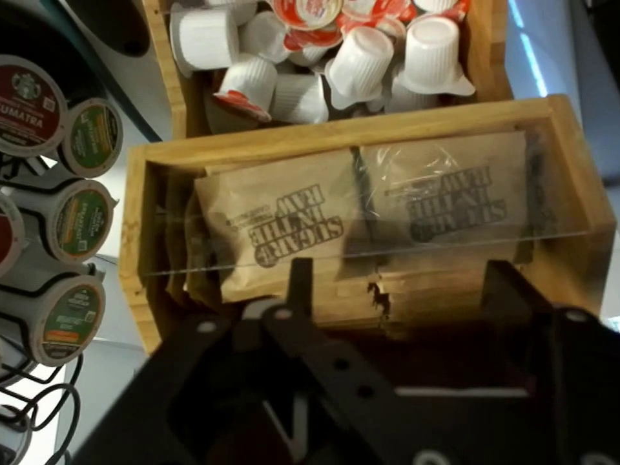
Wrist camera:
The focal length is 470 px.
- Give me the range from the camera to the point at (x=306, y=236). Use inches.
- 7.0in
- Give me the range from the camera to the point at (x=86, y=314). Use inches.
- 10.3in
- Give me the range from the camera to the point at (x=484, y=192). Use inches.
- 6.8in
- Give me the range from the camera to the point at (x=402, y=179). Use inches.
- 7.0in
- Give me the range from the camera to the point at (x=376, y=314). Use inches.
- 9.6in
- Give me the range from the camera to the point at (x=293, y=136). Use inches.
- 7.0in
